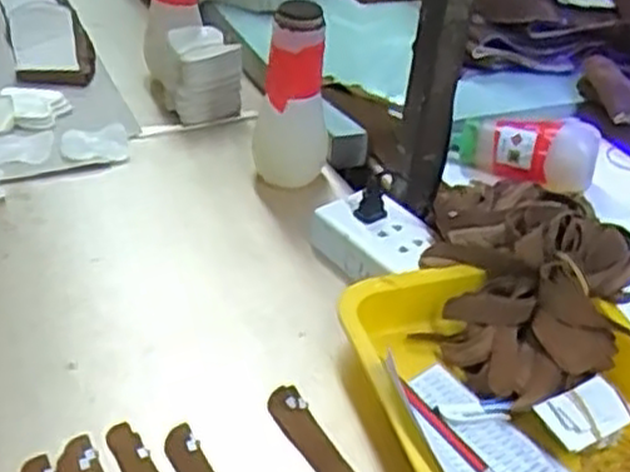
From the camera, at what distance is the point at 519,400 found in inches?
21.89

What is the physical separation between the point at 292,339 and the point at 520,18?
51.1 cm

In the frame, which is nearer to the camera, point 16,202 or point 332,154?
point 16,202

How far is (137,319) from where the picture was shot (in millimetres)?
608

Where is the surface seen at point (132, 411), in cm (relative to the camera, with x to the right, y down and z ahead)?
(-12.1, 11.6, 54.3)

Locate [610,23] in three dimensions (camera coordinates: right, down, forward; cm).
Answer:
(34.7, -25.0, 96.9)

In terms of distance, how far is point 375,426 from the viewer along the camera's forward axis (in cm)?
55.8

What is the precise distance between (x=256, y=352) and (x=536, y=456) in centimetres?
20.3

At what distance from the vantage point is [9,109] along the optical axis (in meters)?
0.836

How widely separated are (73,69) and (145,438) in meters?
0.531

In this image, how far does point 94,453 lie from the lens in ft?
1.675

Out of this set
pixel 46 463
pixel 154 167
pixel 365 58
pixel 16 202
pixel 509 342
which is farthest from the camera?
pixel 365 58

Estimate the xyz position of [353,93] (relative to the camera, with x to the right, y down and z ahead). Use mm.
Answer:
(42, -154, 888)

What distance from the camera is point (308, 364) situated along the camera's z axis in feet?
1.961

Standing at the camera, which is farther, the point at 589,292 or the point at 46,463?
the point at 589,292

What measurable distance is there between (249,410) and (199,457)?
5.0 cm

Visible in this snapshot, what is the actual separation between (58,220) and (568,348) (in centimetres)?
42.5

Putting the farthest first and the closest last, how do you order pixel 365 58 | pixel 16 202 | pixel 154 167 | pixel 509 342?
pixel 365 58 > pixel 154 167 > pixel 16 202 > pixel 509 342

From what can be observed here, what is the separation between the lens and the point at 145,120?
869mm

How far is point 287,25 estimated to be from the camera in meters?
0.685

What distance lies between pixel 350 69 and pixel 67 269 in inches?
24.59

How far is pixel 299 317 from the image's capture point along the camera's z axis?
2.072 feet

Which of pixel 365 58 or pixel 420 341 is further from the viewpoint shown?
pixel 365 58
